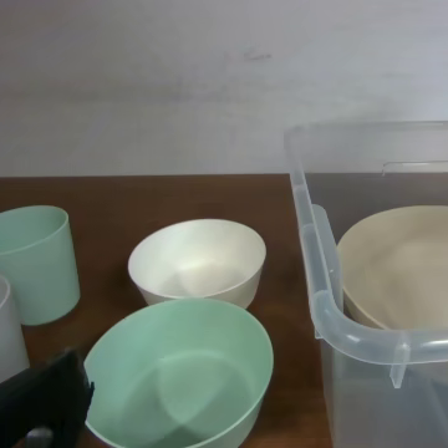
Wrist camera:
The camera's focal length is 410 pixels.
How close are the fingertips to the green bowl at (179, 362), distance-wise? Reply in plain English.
The Euclidean distance from the gripper fingertips to the green bowl at (179, 362) is 9.3 inches.

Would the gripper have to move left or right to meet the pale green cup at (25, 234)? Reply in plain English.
Compared with the jaws, the pale green cup at (25, 234) is off to the left.

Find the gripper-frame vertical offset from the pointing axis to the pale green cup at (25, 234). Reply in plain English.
The up/down offset of the pale green cup at (25, 234) from the tool axis, in gripper coordinates, is 3.6 inches down.

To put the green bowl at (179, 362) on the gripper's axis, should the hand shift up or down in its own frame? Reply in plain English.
To aim directly at the green bowl at (179, 362), the end effector must shift, in its own frame, down.

